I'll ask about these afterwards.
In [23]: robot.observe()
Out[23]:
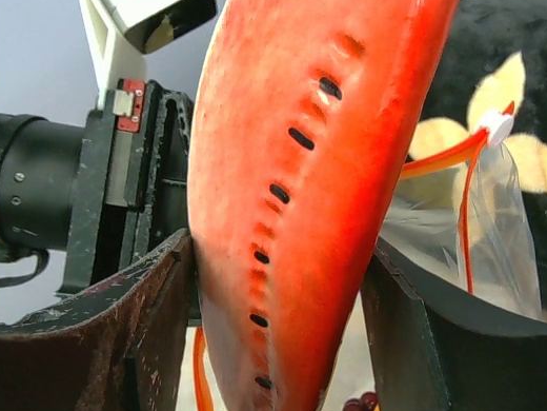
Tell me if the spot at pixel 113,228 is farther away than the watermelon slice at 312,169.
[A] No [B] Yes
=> B
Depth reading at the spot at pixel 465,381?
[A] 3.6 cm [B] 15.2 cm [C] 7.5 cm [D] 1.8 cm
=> C
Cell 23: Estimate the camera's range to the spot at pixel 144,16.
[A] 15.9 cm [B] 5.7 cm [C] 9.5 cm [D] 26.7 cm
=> A
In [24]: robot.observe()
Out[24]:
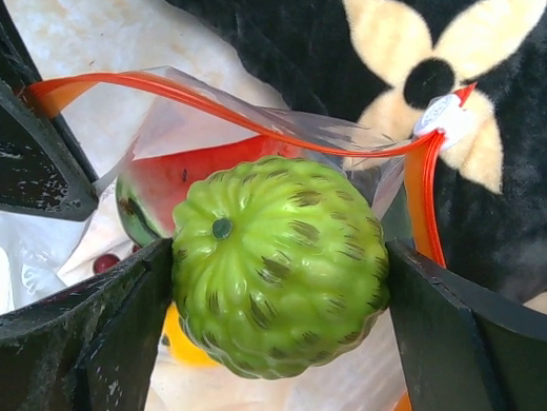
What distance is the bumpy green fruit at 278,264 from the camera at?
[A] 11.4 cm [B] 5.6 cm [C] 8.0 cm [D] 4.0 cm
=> A
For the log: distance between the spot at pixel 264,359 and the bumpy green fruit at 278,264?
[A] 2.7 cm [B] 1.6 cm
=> A
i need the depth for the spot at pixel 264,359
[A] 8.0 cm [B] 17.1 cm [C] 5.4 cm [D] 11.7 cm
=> D
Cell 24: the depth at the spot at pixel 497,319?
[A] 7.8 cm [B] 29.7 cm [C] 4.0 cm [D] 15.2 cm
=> A
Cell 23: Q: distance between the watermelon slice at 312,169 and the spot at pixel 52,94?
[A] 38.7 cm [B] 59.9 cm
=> B
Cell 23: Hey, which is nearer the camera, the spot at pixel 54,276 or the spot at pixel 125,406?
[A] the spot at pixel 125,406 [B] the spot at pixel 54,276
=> A
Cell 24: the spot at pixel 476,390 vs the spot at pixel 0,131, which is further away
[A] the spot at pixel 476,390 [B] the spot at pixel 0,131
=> B
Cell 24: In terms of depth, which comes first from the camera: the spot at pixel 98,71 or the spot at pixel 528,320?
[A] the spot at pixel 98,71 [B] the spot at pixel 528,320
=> B
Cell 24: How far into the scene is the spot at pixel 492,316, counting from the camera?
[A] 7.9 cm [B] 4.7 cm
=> A
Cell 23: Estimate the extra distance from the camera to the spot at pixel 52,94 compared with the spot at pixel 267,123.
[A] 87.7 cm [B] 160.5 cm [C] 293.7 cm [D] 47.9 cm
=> D
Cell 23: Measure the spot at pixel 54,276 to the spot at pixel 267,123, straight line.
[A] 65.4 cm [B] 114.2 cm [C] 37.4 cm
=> A
